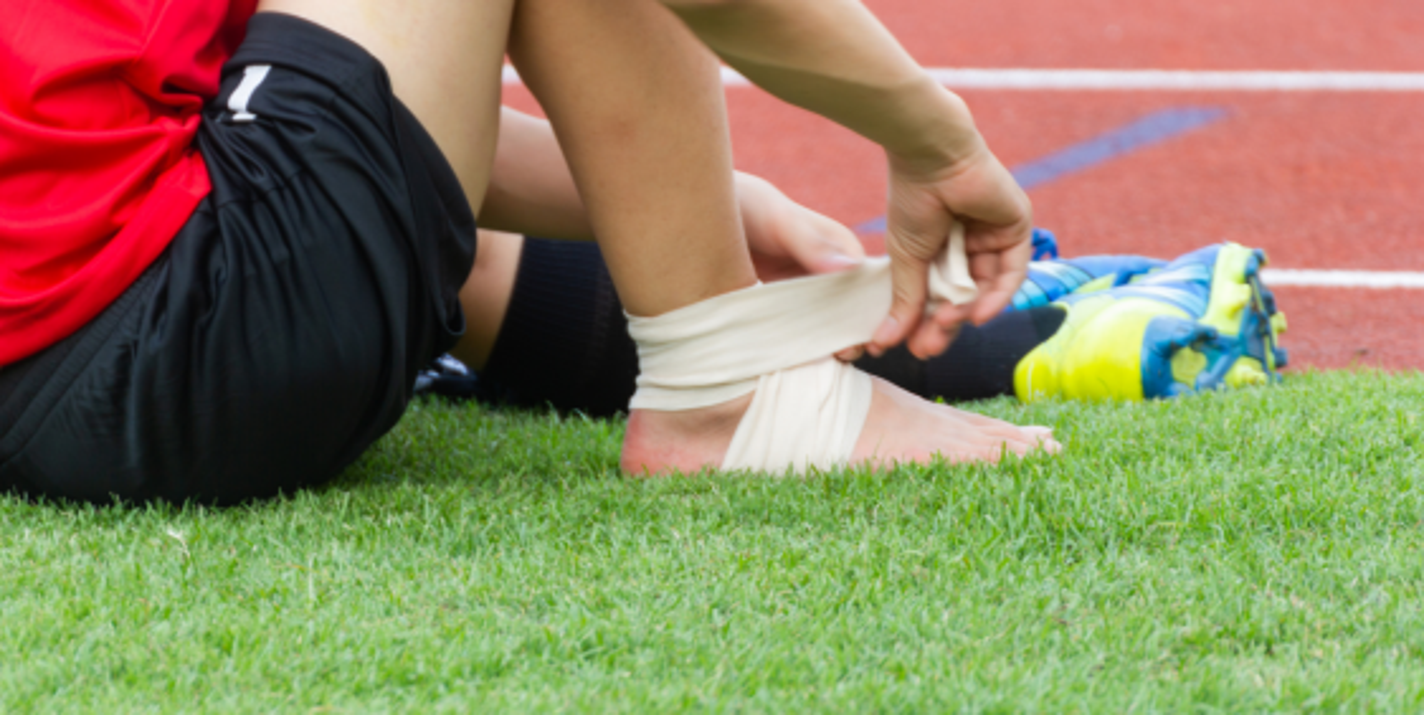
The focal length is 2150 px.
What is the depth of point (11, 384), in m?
1.079
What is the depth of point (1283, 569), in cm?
102.3
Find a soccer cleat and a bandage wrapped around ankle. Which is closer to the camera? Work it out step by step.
Soccer cleat: pixel (1164, 333), depth ~ 133.2 cm
Bandage wrapped around ankle: pixel (781, 358), depth ~ 118.9 cm
Depths: 118.9 < 133.2
Closer: bandage wrapped around ankle
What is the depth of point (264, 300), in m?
1.061
